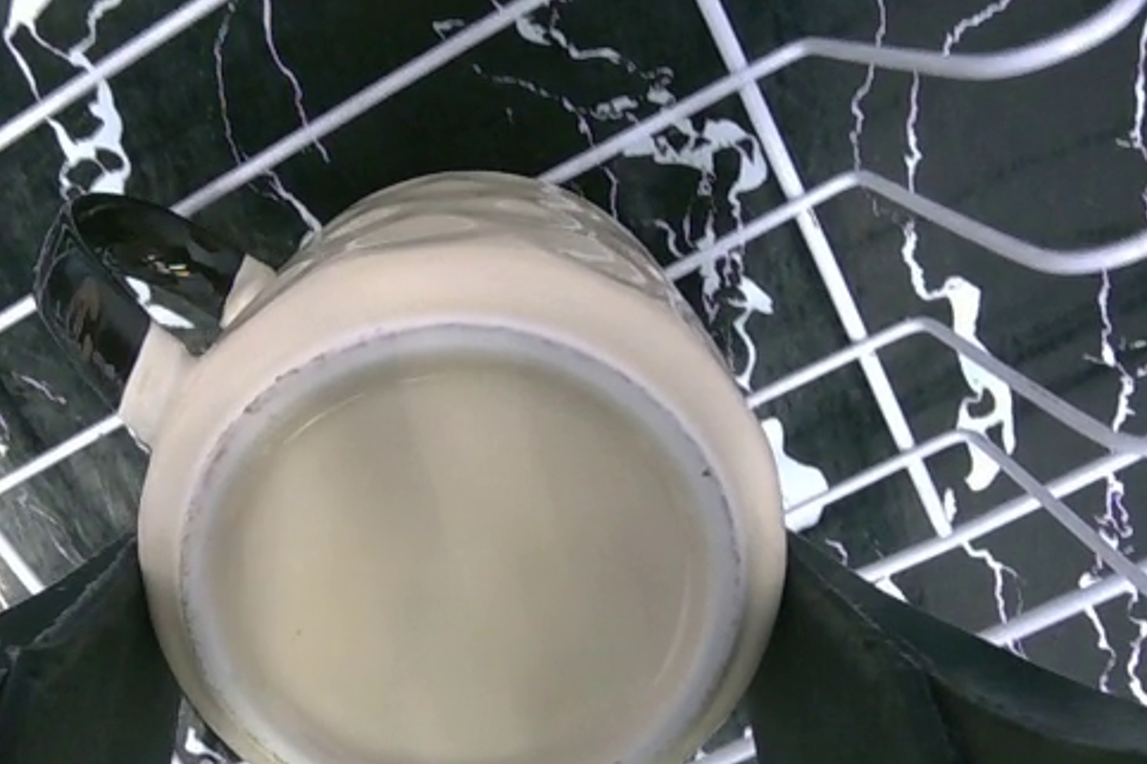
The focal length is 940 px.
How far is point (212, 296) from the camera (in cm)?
17.3
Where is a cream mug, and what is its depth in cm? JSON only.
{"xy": [465, 539], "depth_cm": 11.4}
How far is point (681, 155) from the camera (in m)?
0.203
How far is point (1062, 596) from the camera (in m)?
0.232
